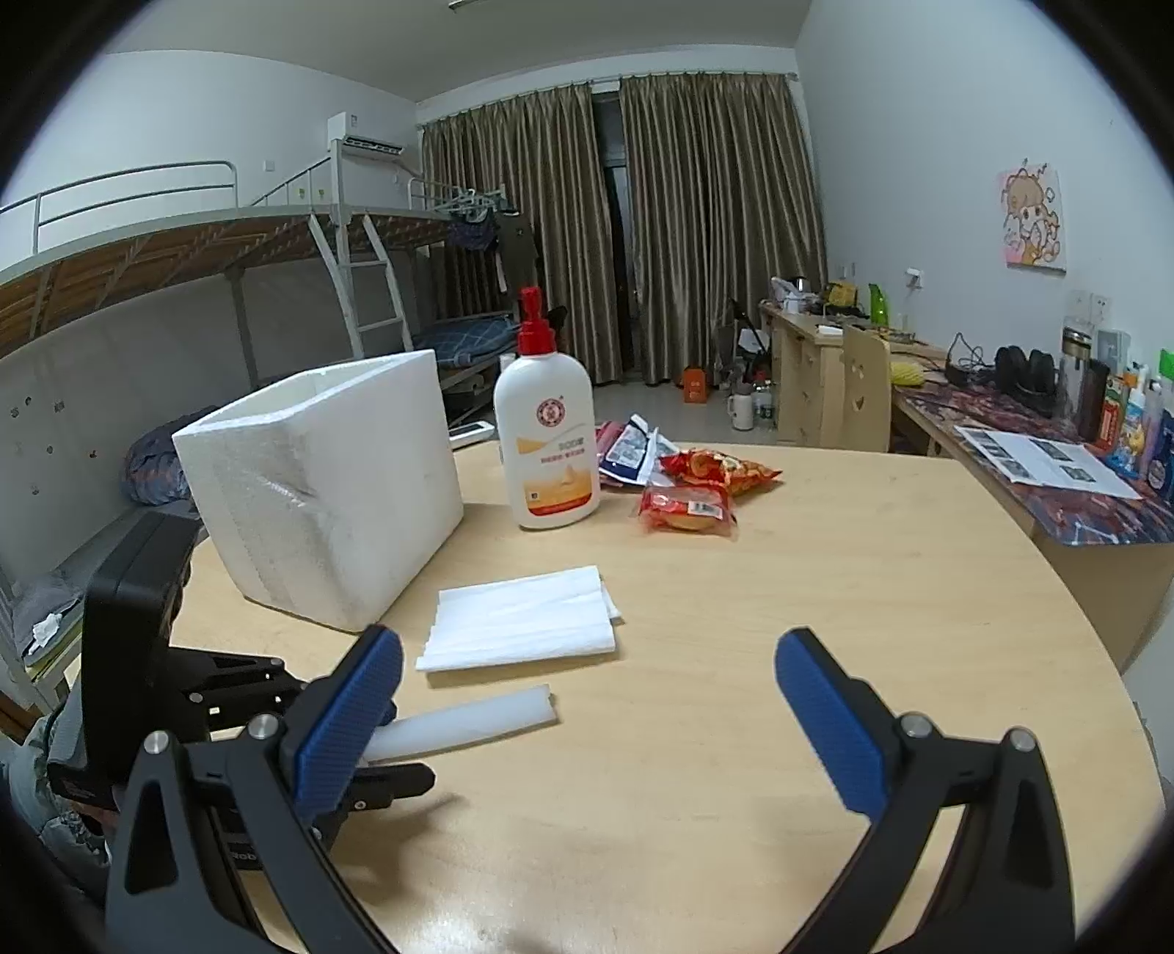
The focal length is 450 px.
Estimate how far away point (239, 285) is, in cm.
176.5
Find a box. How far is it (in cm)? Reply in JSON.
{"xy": [330, 483], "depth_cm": 23.5}
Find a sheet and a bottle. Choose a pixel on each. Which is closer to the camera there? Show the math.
Sheet: pixel (520, 621), depth ≈ 26.7 cm
Bottle: pixel (547, 440), depth ≈ 33.9 cm
Compare the depths: 26.7 < 33.9
Closer: sheet
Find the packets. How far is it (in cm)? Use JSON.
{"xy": [696, 496], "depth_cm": 35.5}
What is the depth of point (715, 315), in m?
3.105
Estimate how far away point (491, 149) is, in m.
2.852
